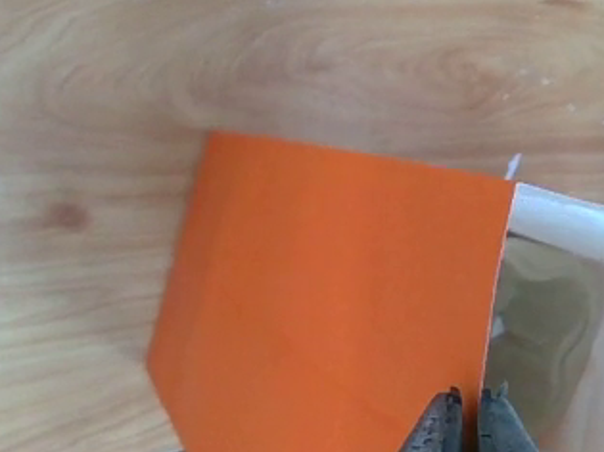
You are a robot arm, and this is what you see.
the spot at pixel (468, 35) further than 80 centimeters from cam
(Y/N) N.
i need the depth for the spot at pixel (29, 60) About 36.5 centimeters.
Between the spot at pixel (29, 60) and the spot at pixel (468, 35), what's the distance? About 19.5 centimeters.
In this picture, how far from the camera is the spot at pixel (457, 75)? About 41.3 centimeters.
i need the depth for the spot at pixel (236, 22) About 38.3 centimeters.
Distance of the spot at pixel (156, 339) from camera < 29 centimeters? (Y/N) N.
